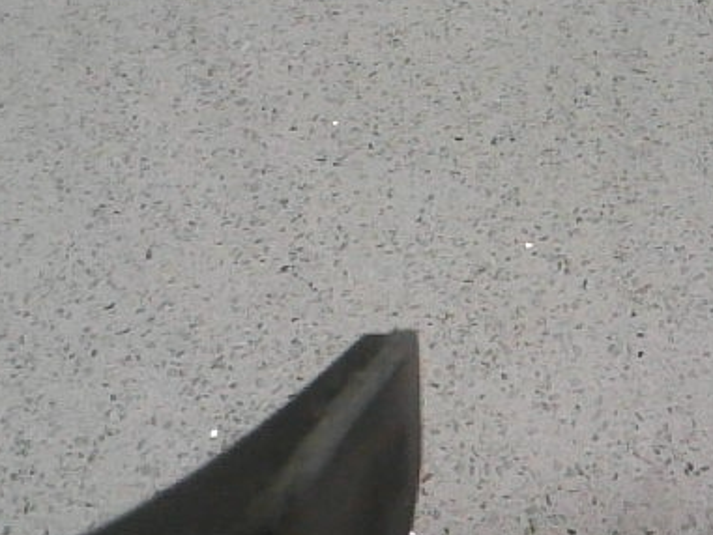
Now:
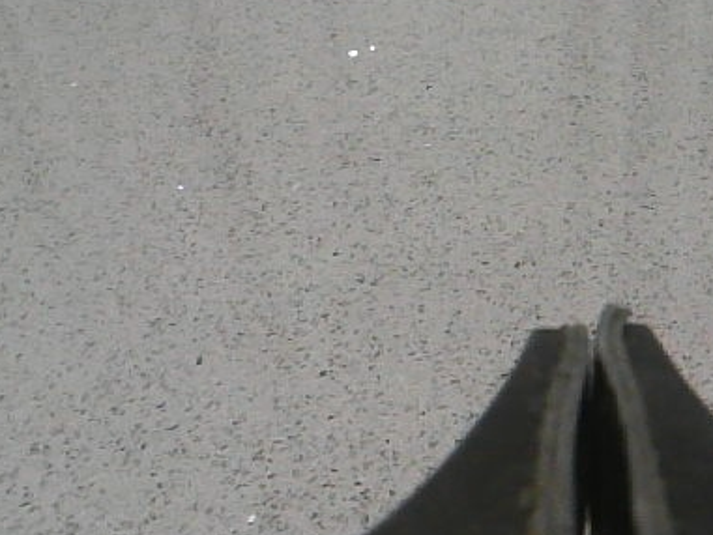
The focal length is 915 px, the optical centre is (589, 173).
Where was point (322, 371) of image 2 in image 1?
[284, 266]
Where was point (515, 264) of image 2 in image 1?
[492, 140]
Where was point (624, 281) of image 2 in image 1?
[611, 159]
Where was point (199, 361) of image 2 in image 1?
[149, 256]
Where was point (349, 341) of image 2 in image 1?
[311, 231]
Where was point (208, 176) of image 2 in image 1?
[147, 34]
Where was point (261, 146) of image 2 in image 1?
out of view
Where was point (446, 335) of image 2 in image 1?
[417, 224]
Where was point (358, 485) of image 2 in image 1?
hidden
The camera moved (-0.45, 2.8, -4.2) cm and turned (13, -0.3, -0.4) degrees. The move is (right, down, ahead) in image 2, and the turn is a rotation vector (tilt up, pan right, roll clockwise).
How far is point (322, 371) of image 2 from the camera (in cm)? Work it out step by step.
Match in image 1: (284, 266)
Lens distortion: small
Corrected for the turn = (284, 266) rotated by (-13, 0.3, 0.4) degrees = (273, 482)
Parallax in y = 482 − 371 = 111 px
Pixels from centre = 482 − 173 = 309 px
Depth = (focal length × move down − pixels from centre × move ahead) / parallax = (915 × 2.8 − 309 × (-4.2)) / 111 = (2562 − (-1297.8)) / 111 = 3859.8 / 111 = 34.8 cm
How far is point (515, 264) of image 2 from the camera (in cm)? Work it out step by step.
Match in image 1: (492, 140)
Lens distortion: small
Corrected for the turn = (492, 140) rotated by (-13, 0.3, 0.4) degrees = (495, 349)
Parallax in y = 349 − 264 = 85 px
Pixels from centre = 349 − 173 = 176 px
Depth = (focal length × move down − pixels from centre × move ahead) / parallax = (915 × 2.8 − 176 × (-4.2)) / 85 = (2562 − (-739.2)) / 85 = 3301.2 / 85 = 38.8 cm
